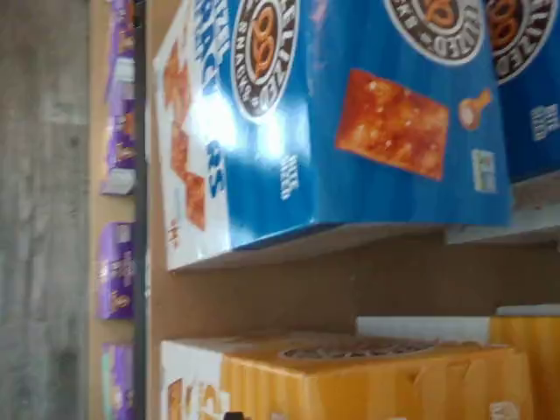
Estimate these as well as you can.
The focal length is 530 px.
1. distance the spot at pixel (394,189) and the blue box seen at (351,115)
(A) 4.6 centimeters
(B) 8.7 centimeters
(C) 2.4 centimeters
C
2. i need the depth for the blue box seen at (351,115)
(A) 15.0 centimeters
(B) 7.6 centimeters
A
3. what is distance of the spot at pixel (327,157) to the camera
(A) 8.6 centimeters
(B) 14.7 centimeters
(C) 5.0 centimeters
B
